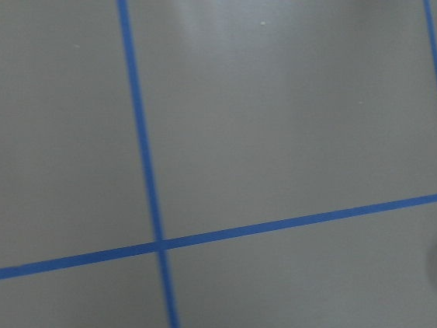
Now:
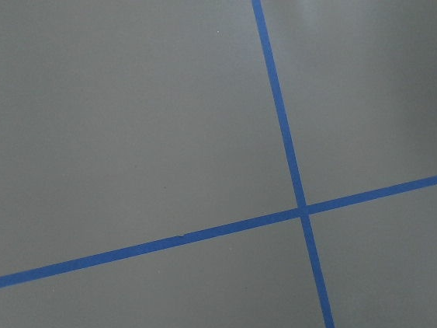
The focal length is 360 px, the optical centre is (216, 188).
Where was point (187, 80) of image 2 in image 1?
[17, 91]
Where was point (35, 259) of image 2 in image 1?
out of view
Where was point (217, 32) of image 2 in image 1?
[60, 41]
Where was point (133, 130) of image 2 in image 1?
out of view
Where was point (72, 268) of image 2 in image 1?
out of view
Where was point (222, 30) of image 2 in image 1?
[66, 40]
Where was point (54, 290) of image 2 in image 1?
out of view
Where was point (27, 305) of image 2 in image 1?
out of view
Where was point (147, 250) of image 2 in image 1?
out of view
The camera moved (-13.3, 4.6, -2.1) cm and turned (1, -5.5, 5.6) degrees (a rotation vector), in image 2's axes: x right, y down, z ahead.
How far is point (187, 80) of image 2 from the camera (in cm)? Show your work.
Match in image 1: (17, 91)
Lens distortion: small
Corrected for the turn = (17, 91) rotated by (-1, 5.5, -5.6) degrees = (53, 119)
Parallax in x = 53 - 187 = -134 px
Pixels from centre = 53 - 216 = -163 px
Depth = (focal length · move right - pixels from centre · move ahead) / parallax = (360 · (-13.3) - (-163) · (-2.1)) / (-134) = (-4788 - 342.3) / (-134) = -5130.3 / (-134) = 38.3 cm
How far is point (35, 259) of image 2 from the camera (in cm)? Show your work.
Match in image 1: out of view, so can't triangulate
Depth by eye ≈ 34.5 cm
